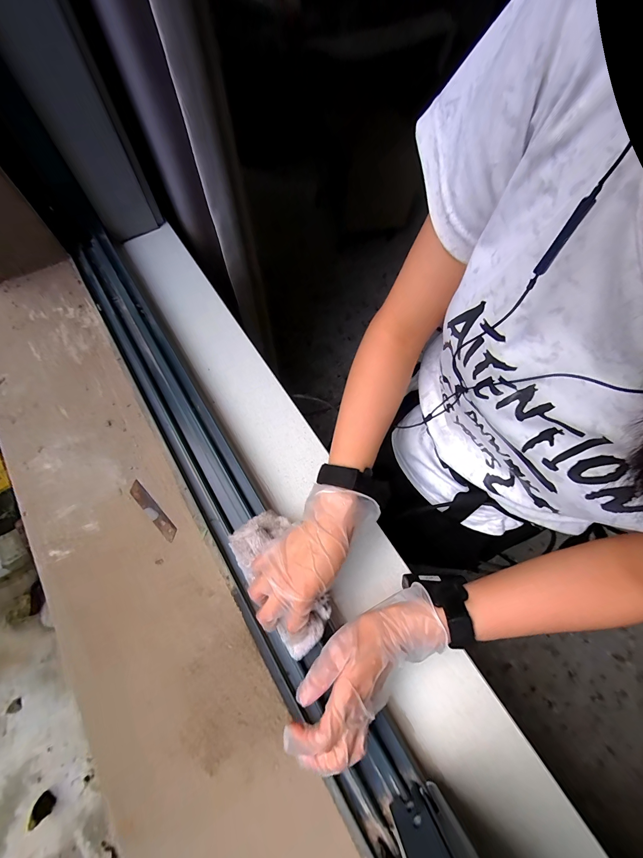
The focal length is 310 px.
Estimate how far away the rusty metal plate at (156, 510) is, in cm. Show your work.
Edge pixels: (132, 484), (174, 538)
Real span ≈ 9.6 cm
Span in pixels = √((174 - 132)² + (538 - 484)²) = 68 px
Depth = focal length × real span / span in pixels = 310 × 9.6 / 68 = 43.8 cm
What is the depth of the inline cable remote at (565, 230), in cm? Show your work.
Edge pixels: (602, 182), (535, 275)
Real span ≈ 5.3 cm
Span in pixels = √((602 - 535)² + (275 - 182)²) = 115 px
Depth = focal length × real span / span in pixels = 310 × 5.3 / 115 = 14.3 cm
